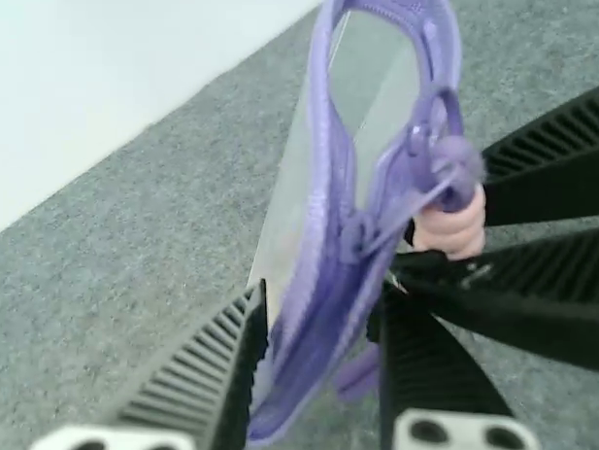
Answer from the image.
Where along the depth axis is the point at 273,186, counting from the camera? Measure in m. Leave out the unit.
0.378
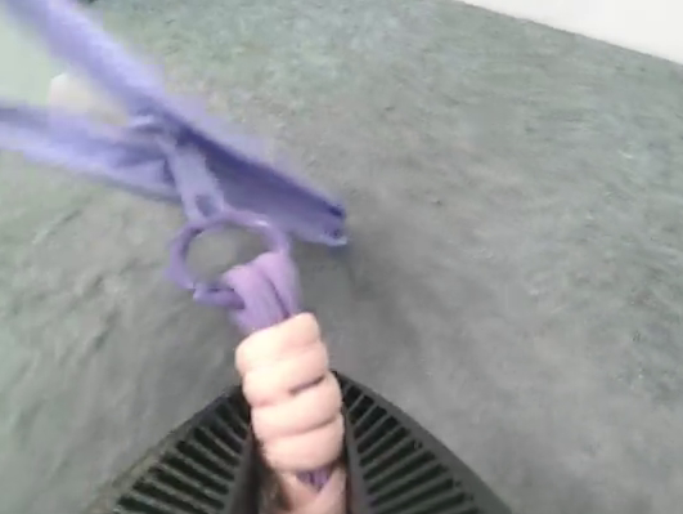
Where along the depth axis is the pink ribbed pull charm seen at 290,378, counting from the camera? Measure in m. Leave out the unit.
0.101
